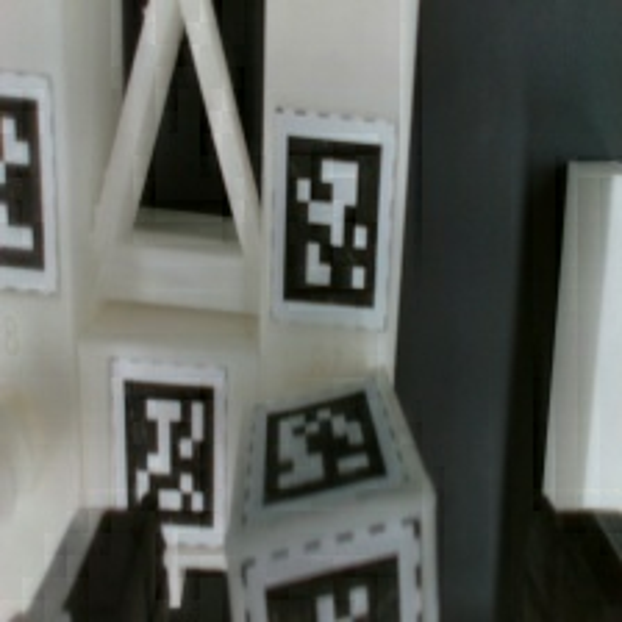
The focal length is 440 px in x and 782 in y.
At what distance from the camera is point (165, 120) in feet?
0.611

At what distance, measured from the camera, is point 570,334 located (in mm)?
191

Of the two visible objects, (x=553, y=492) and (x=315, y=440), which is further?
(x=553, y=492)

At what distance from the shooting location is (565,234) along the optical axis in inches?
7.65

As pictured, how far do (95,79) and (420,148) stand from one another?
12.9 centimetres

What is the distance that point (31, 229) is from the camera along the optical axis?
0.312 feet

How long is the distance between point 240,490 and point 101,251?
5.4cm

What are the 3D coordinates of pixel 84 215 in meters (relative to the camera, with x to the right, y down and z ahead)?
(-0.053, -0.012, 0.101)

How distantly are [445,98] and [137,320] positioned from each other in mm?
138

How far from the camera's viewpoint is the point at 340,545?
67 mm

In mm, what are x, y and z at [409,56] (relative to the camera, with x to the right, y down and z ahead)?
(19, -29, 91)

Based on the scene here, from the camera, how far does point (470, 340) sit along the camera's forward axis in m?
0.202

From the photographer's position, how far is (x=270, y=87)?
0.297 feet

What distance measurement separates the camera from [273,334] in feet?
0.321

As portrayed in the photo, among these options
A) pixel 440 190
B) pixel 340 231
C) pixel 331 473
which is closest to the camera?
pixel 331 473

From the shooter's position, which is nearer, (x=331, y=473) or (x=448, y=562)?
(x=331, y=473)

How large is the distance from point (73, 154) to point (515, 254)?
17.4 cm

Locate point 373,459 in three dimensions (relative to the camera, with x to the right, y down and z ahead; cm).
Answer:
(1.0, 1.5, 7.5)

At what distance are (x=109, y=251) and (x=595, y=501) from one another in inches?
7.51

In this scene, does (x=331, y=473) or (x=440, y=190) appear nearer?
(x=331, y=473)

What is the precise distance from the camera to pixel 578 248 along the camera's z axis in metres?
0.184

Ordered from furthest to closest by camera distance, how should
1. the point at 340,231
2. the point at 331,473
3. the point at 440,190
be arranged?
the point at 440,190
the point at 340,231
the point at 331,473

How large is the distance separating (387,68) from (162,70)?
53mm
